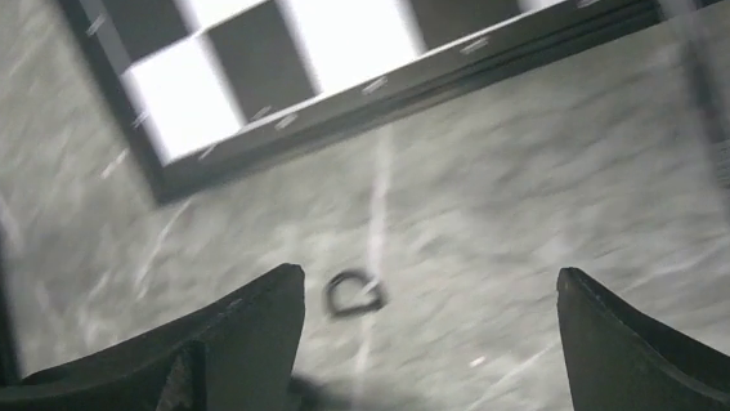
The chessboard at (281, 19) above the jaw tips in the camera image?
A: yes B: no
A: yes
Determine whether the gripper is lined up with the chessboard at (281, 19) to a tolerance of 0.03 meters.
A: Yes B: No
B: No
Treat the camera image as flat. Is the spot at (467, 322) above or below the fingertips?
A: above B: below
B: below
